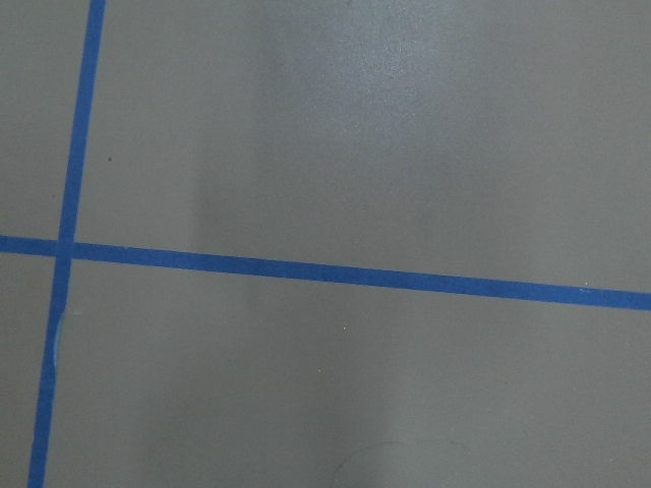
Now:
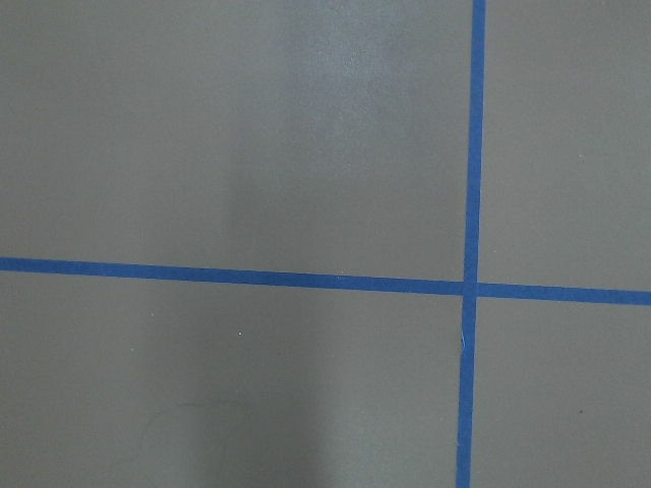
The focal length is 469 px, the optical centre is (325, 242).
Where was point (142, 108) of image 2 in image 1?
[332, 67]
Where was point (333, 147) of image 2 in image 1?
[575, 124]
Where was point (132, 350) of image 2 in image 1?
[320, 371]
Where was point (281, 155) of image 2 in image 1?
[509, 131]
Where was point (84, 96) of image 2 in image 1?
[259, 49]
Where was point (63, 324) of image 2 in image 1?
[233, 336]
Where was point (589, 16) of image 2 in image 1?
out of view
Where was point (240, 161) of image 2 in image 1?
[456, 138]
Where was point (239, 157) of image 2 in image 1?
[455, 132]
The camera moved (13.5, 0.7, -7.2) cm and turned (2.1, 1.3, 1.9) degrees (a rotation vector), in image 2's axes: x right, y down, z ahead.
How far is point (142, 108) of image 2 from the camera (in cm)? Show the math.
Match in image 1: (332, 67)
Lens distortion: small
Without the rotation = (332, 67) rotated by (-2.1, -1.3, -1.9) degrees = (316, 86)
Disparity in x = 316 − 142 = 174 px
Pixels from centre = 316 − 325 = -9 px
Depth = (focal length × move right − pixels from centre × move ahead) ÷ disparity = (469 × 13.5 − (-9) × (-7.2)) ÷ 174 = (6331.5 − 64.8) ÷ 174 = 6266.7 ÷ 174 = 36.0 cm
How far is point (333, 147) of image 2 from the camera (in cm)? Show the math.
Match in image 1: (575, 124)
Lens distortion: small
Without the rotation = (575, 124) rotated by (-2.1, -1.3, -1.9) degrees = (556, 136)
Disparity in x = 556 − 333 = 223 px
Pixels from centre = 556 − 325 = 231 px
Depth = (focal length × move right − pixels from centre × move ahead) ÷ disparity = (469 × 13.5 − 231 × (-7.2)) ÷ 223 = (6331.5 − (-1663.2)) ÷ 223 = 7994.7 ÷ 223 = 35.9 cm
